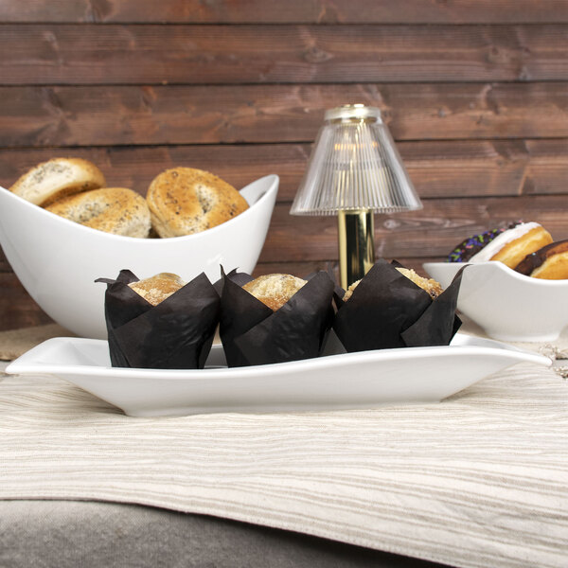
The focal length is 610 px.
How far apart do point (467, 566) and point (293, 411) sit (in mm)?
182

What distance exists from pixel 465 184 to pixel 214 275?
0.78 m

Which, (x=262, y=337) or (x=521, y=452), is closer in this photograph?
(x=521, y=452)

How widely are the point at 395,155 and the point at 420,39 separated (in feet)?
1.56

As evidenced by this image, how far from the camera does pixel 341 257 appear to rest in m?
1.03

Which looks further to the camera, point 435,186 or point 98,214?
point 435,186

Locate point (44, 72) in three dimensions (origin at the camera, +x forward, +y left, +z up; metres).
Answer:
(1.26, 0.50, 0.44)

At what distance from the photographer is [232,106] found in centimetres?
132

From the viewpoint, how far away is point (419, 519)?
33cm

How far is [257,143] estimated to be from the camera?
4.41ft

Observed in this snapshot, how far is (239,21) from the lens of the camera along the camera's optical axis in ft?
4.28

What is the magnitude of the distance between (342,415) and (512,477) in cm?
14

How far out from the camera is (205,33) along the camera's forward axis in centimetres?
130

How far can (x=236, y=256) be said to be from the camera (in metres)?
0.87

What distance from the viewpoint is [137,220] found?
0.84 metres

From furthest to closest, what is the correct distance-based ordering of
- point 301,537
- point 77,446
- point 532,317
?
1. point 532,317
2. point 77,446
3. point 301,537

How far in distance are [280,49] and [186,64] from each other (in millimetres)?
208

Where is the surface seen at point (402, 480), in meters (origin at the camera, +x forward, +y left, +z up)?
(0.35, -0.07, -0.11)

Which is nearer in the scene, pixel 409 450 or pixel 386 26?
pixel 409 450

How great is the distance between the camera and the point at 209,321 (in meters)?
0.50

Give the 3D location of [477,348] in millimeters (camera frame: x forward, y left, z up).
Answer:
(440, -140, -47)

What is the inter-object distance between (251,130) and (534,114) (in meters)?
0.66

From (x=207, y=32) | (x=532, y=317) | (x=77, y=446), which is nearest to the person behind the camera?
(x=77, y=446)
